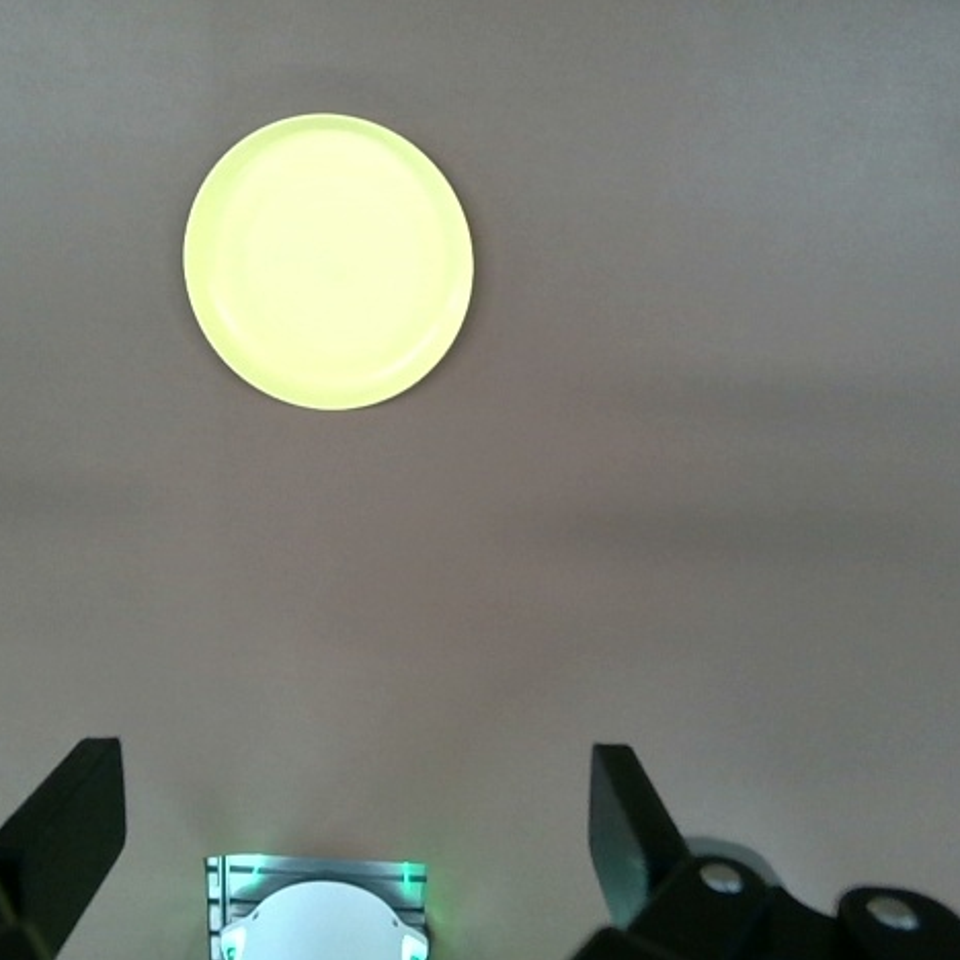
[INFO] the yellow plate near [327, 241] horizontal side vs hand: left
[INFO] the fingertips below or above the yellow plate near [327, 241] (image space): below
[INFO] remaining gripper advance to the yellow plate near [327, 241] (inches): 14.7
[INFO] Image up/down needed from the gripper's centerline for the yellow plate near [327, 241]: up
